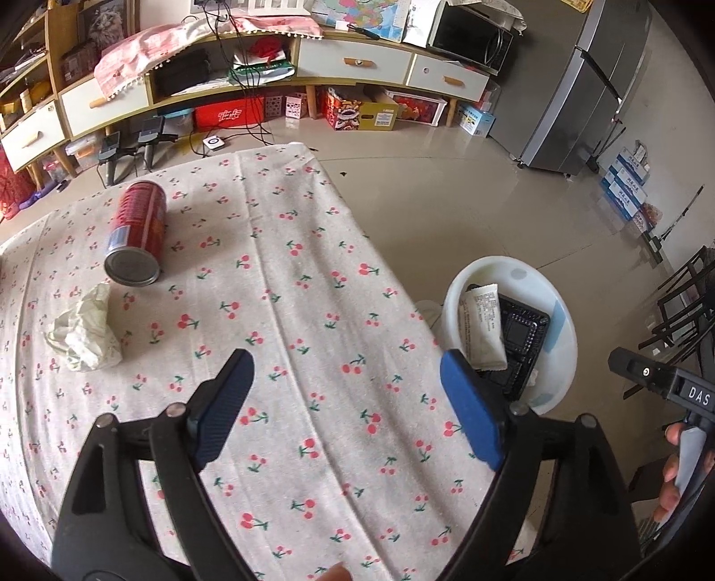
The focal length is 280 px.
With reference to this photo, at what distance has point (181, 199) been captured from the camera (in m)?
0.242

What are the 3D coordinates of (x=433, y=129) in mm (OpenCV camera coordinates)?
(445, -769, 1193)

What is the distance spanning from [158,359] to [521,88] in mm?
1697

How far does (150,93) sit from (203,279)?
3.094ft

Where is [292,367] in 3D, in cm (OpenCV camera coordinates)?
(-3.6, 5.8, 17.8)

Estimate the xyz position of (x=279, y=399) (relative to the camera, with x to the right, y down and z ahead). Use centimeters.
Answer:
(-4.3, 7.7, 16.4)

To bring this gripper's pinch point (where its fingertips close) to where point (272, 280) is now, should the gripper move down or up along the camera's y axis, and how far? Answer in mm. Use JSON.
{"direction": "up", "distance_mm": 35}

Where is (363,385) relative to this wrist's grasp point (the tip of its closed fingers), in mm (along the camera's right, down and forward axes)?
(13, 37, 50)

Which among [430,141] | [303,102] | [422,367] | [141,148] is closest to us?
[422,367]

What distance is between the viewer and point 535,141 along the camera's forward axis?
3.390 feet

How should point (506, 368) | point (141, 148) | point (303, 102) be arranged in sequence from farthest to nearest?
point (303, 102)
point (141, 148)
point (506, 368)

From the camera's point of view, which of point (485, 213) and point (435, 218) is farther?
point (485, 213)

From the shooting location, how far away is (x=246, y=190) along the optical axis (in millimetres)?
259

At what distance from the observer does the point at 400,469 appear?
14.9 centimetres

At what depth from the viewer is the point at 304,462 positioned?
0.472 feet

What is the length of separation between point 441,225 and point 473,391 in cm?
76.1

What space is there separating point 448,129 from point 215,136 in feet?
3.761

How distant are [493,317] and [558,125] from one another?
139.2 centimetres

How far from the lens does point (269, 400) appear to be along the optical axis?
0.534ft

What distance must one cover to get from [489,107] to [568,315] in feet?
4.819

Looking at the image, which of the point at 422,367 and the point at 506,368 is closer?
the point at 422,367

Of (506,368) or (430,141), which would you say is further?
(430,141)

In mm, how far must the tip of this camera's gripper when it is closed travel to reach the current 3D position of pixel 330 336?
66

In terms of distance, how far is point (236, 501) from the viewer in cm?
12.1

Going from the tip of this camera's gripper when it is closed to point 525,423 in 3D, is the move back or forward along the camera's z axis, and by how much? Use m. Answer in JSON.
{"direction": "back", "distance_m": 0.070}

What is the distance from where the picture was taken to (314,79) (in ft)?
2.726

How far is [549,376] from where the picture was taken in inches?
9.93
